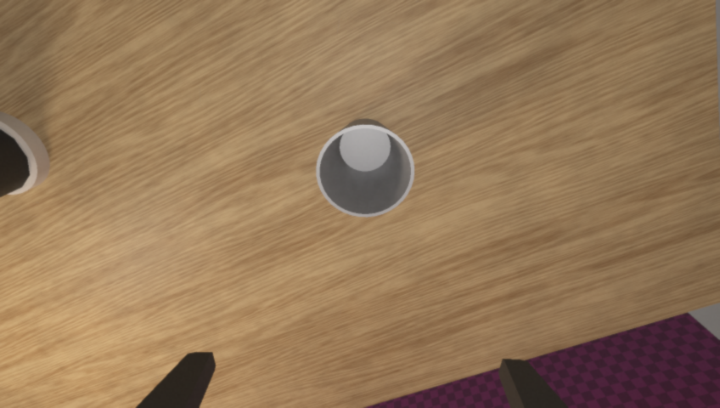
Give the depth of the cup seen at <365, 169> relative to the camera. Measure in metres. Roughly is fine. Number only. 0.39
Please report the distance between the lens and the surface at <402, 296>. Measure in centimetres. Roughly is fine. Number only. 47
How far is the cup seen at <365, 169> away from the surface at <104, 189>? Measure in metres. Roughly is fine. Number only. 0.30
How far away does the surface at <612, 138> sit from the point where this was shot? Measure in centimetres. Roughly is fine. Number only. 38
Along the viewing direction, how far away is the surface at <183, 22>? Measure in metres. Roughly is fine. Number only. 0.33
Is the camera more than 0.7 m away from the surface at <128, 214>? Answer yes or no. no
